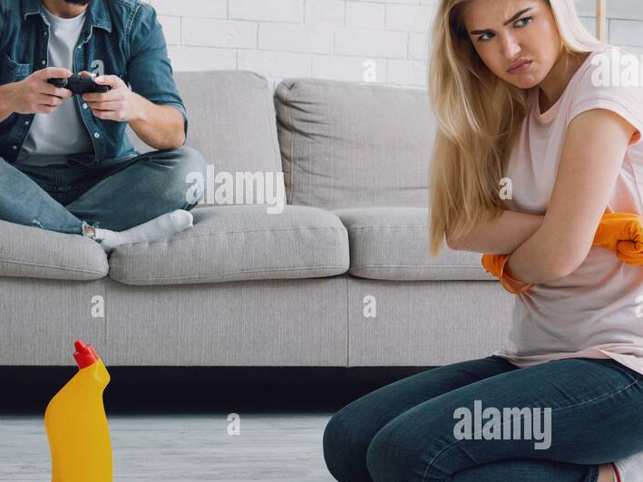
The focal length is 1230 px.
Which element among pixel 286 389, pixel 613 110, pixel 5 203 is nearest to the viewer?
pixel 613 110

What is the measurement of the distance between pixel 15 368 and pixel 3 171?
32.3 inches

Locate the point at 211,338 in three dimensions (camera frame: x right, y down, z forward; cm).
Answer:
(-24, 22, 274)

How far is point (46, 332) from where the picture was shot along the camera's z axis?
263 centimetres

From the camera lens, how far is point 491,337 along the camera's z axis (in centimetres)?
295

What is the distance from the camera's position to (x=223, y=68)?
3694mm

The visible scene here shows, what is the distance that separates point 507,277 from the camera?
6.28 feet

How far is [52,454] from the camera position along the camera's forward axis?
5.42 feet

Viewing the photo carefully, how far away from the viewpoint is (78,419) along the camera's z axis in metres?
1.64

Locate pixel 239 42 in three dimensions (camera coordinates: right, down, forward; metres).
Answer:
(-0.25, -0.60, 3.71)

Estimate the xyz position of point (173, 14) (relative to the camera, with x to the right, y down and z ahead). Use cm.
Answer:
(-44, -68, 364)

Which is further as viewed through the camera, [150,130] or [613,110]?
[150,130]

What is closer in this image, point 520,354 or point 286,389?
point 520,354

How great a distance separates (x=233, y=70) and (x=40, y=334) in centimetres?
120

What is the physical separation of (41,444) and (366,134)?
1498 mm

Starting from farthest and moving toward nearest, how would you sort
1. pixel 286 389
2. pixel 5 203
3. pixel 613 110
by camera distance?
pixel 286 389, pixel 5 203, pixel 613 110

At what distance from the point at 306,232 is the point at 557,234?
3.55 feet

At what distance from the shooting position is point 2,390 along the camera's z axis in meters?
3.26

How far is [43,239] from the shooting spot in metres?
2.60

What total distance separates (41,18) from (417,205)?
3.93 feet

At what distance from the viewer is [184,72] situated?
350cm

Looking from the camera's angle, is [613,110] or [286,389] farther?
[286,389]

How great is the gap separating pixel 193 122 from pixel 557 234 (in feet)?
5.69
